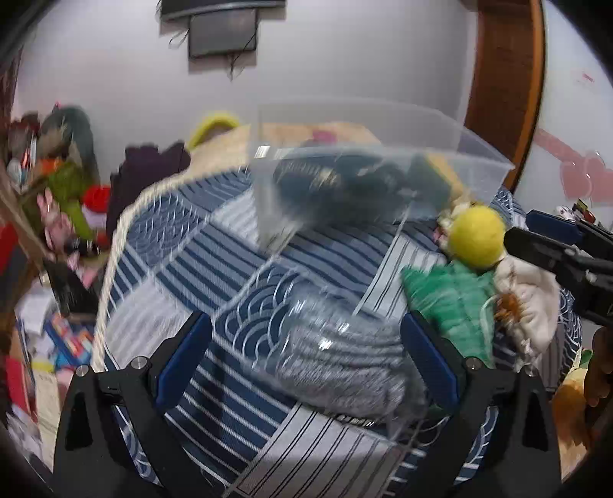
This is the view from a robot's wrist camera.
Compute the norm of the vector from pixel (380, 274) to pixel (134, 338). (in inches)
Straight line: 7.3 inches.
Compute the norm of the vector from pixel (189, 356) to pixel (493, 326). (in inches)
Straight line: 7.0 inches.
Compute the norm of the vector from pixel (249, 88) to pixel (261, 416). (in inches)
Straight line: 59.9 inches.
